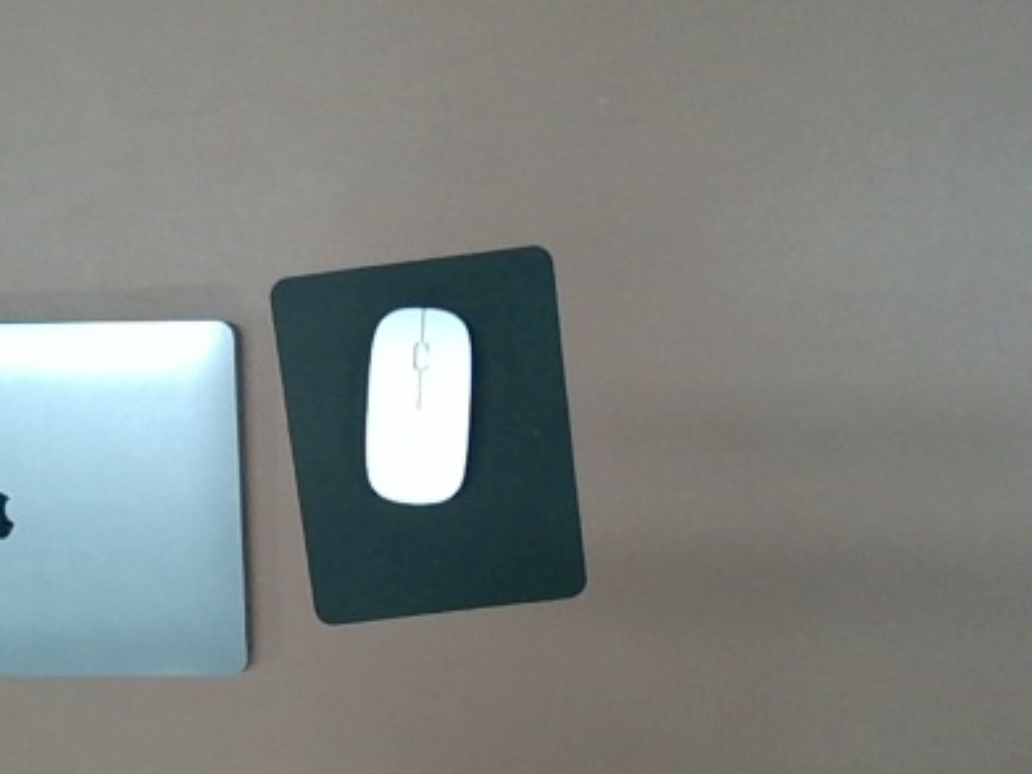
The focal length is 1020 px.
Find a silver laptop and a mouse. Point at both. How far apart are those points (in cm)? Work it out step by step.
Silver laptop: pixel (6, 498), depth ≈ 59.5 cm
Mouse: pixel (422, 346), depth ≈ 57.6 cm
Gap across the image ≈ 25.8 cm
Depth gap = 59.5 - 57.6 = 1.9 cm
Straight-line distance = √(gap across the image² + depth gap²) = √(25.8² + 1.9²) = 25.9 cm
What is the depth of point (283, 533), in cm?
60.6
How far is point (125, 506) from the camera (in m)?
0.595
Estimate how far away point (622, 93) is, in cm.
57.2
